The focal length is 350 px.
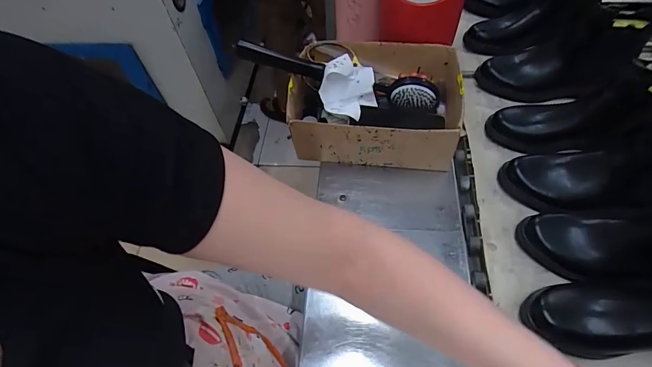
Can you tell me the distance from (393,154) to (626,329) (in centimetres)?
36.4

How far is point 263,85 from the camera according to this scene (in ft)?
5.423

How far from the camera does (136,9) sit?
1066 mm

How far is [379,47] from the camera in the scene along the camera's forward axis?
626 millimetres

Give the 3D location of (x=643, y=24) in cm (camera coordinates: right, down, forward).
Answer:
(51.7, -25.9, 57.7)

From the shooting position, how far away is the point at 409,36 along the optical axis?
2.259ft

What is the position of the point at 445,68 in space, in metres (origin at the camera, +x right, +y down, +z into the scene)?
(0.212, -0.203, 0.627)

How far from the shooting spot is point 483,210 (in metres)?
0.585

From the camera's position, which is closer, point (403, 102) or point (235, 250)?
point (235, 250)

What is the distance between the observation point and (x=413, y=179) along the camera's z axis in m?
0.602

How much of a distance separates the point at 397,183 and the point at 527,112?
267 millimetres

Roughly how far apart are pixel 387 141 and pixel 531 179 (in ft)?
0.841

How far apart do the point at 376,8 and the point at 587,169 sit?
1.486 ft

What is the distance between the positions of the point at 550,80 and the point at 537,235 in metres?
0.329

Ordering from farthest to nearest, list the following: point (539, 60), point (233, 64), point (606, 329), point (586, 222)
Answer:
1. point (233, 64)
2. point (539, 60)
3. point (586, 222)
4. point (606, 329)

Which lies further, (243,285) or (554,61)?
(554,61)

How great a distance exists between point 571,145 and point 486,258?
0.251 m

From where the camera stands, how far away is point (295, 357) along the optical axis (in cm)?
49.6

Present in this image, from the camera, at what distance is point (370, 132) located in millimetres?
533

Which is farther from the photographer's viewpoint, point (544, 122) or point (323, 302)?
point (544, 122)

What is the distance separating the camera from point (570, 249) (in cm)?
50.9

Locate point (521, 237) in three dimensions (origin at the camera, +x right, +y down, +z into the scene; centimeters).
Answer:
(30.0, 8.2, 54.4)

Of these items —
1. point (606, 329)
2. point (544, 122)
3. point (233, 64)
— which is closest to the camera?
point (606, 329)
